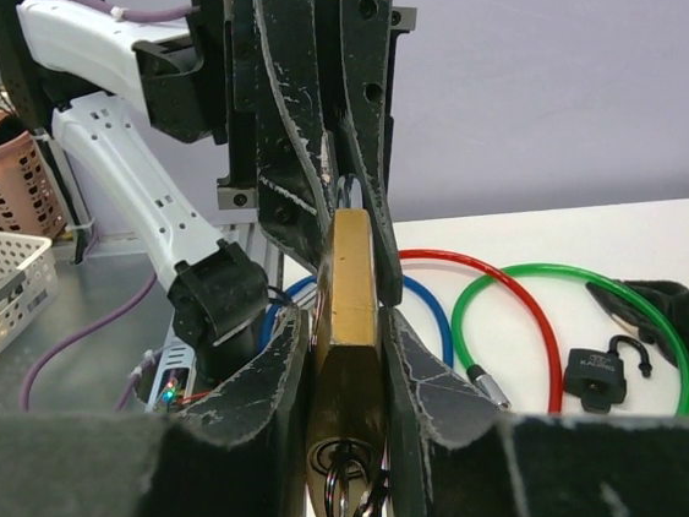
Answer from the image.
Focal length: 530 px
What distance separates the spot at pixel (109,141) from the camera (millimetres)? A rough figure will do.
Somewhere near 491 millimetres.
Roughly how far is the spot at pixel (272,392) from the spot at pixel (109,141) in the actual scene (millimetres)? A rough figure will do.
Estimated: 472 millimetres.
Check whether the distance from the camera to the spot at pixel (498,179) exceeds 2000 millimetres.
no
Which sits further from the lens, the spot at pixel (278,63) or the spot at pixel (619,335)?
The spot at pixel (619,335) is the more distant one.
Give the depth of the spot at pixel (111,467) relative to the camera. Use millimetres. A rough figure will do.
Approximately 33 millimetres.
Need the farther of the spot at pixel (272,392) and the spot at pixel (372,141) from the camera.
That's the spot at pixel (372,141).
